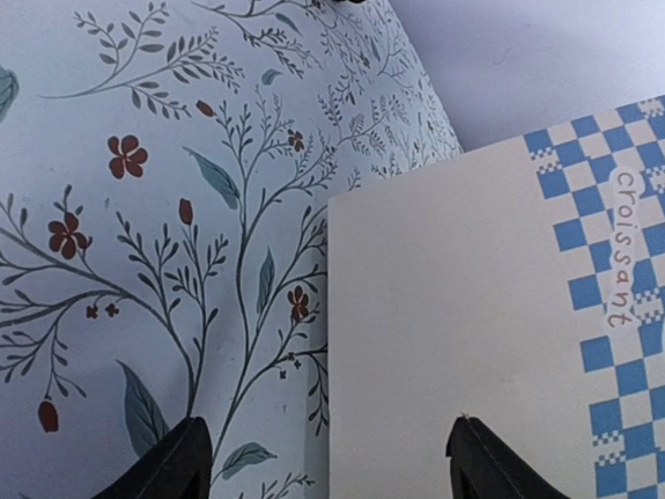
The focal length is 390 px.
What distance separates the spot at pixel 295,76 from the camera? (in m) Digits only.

0.222

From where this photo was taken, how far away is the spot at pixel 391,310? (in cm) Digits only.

15.5

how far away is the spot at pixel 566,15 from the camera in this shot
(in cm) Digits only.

47.3

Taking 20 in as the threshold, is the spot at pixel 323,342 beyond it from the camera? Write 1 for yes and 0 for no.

0

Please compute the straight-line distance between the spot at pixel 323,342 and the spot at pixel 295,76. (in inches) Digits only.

6.0

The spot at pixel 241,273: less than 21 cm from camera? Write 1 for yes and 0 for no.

1

